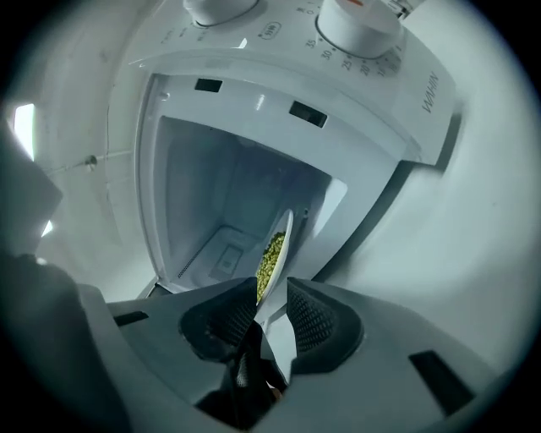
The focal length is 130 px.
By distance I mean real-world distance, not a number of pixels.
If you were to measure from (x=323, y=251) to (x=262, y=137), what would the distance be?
0.114 meters

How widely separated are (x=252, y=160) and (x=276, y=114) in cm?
26.7

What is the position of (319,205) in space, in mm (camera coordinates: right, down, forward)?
(50, -12, 129)

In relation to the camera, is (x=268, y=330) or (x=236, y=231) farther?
(x=236, y=231)

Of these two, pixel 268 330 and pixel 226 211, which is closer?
pixel 268 330

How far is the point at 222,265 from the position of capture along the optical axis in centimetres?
32.1

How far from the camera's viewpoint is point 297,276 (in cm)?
13.8

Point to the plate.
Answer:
[288, 236]

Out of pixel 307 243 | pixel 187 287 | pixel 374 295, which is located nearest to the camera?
pixel 374 295

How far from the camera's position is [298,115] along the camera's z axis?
7.2 centimetres

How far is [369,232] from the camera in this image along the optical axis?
0.347 ft

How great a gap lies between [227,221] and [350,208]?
39.2cm

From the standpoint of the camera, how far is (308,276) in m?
0.136

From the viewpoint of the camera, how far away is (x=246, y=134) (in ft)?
0.277

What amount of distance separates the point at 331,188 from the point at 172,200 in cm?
19.9

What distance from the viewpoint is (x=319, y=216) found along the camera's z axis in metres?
0.119

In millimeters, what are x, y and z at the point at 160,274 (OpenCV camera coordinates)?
(-216, 113, 189)

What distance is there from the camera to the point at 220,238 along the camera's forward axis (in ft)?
1.237
